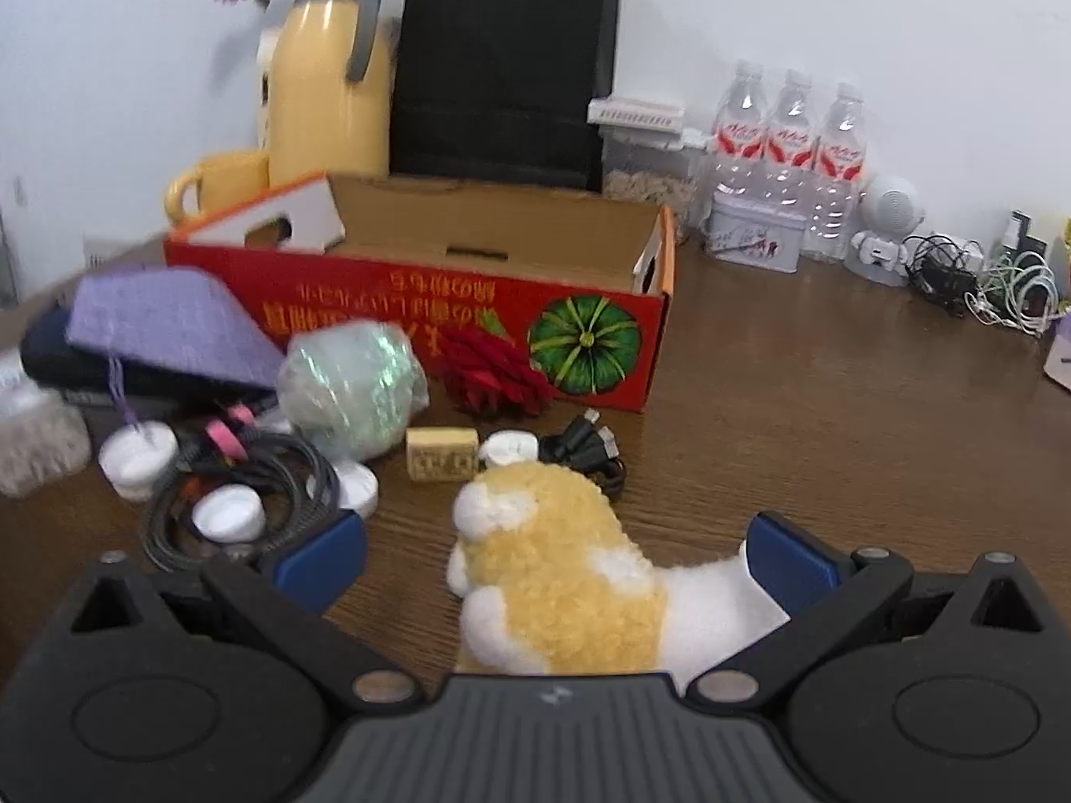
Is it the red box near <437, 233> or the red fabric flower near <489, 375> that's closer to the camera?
It's the red fabric flower.
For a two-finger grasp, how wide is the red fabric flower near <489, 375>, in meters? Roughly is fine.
Probably around 0.05 meters.
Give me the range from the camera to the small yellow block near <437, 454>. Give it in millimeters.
About 249 millimeters.
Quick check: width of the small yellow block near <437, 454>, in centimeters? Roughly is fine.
3 centimeters wide.
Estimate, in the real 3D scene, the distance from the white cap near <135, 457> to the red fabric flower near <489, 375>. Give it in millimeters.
About 179 millimeters apart.
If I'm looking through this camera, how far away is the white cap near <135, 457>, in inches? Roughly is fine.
Maybe 9 inches.
